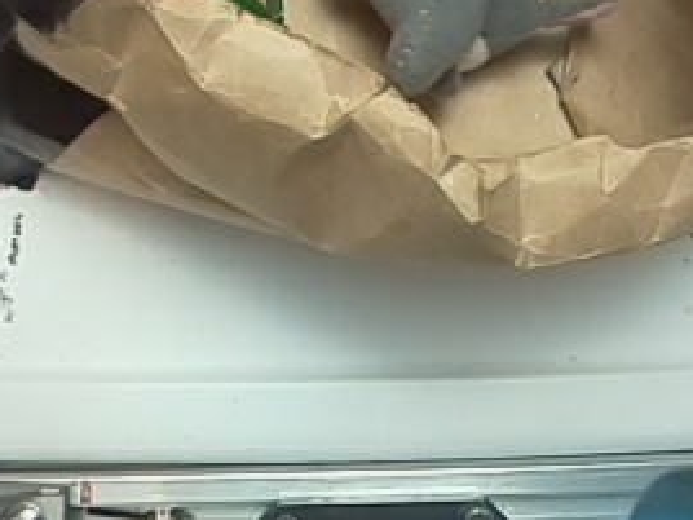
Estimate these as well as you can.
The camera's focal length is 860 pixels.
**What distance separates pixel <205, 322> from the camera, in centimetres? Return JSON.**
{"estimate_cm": 27.0}

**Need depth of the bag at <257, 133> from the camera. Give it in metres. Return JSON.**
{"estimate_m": 0.171}

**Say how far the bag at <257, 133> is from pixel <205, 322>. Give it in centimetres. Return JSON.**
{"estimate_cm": 11.3}

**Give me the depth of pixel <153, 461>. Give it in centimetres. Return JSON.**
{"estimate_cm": 26.7}

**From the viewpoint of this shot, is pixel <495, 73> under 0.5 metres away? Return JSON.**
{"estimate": true}

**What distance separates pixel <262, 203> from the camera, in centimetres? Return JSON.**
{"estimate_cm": 18.7}

